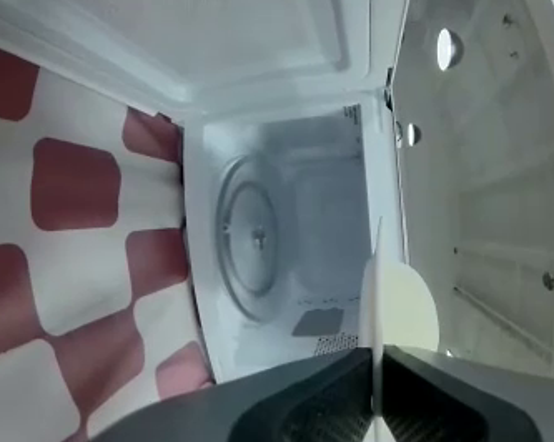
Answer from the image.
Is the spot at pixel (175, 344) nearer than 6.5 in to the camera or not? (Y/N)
N

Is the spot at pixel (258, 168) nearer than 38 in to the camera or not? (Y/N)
Y

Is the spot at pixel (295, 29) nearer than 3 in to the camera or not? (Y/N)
N

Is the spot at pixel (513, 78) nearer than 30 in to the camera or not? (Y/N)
N

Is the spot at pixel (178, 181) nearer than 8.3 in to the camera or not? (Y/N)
N

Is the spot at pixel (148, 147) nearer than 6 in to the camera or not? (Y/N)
N

